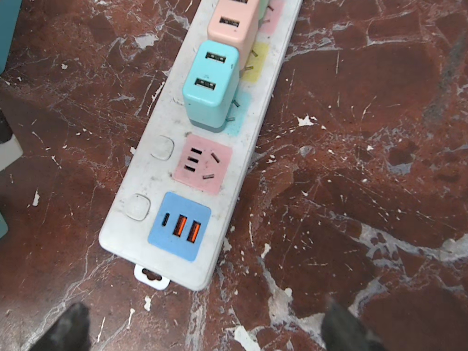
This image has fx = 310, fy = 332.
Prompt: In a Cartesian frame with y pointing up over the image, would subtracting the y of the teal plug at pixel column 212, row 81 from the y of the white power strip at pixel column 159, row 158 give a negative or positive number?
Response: negative

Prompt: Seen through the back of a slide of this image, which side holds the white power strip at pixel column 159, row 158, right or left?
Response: right

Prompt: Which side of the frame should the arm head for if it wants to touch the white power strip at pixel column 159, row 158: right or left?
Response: left

